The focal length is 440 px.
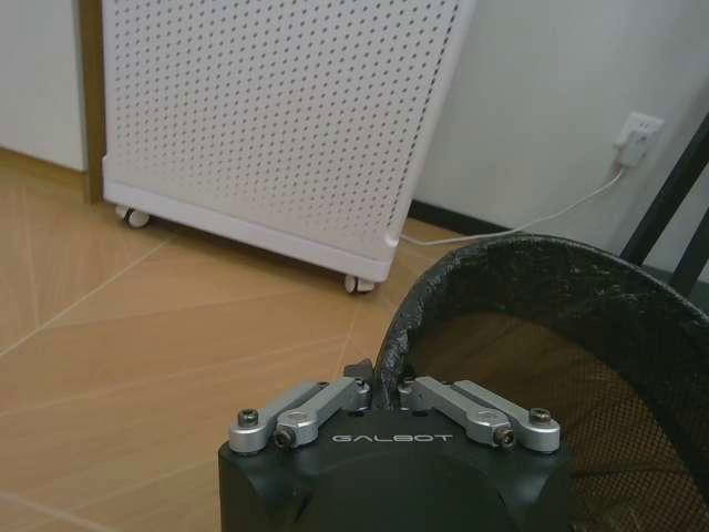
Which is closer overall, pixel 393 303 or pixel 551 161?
pixel 393 303

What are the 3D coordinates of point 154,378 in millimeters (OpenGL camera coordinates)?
(-262, -139, -574)

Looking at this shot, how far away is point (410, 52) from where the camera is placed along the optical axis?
619 millimetres

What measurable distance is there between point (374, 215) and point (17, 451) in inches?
22.06

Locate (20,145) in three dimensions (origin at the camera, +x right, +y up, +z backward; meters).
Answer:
(-0.657, 0.251, -0.857)

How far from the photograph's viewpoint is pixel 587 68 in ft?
3.397

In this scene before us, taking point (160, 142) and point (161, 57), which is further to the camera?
point (160, 142)

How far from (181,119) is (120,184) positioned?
0.185 meters

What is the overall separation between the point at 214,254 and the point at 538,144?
33.84 inches

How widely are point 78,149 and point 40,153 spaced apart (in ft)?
0.301

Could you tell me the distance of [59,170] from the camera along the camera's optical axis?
91.4 cm

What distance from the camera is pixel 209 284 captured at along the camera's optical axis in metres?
0.779

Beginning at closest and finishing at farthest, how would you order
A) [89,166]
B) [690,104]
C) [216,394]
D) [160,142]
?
[216,394]
[160,142]
[89,166]
[690,104]

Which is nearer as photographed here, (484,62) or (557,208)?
(484,62)

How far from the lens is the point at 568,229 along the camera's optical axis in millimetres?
1208

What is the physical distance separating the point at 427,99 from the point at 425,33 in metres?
0.087

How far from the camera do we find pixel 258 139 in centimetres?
71.5

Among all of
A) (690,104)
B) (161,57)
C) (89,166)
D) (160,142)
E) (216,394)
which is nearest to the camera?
(216,394)

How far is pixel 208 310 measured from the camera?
0.717 metres

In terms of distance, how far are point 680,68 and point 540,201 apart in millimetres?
419

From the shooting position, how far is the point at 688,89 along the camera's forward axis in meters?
1.016

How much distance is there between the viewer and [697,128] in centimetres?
104.7

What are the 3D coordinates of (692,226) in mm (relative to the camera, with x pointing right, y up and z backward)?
(903, 123, -1146)
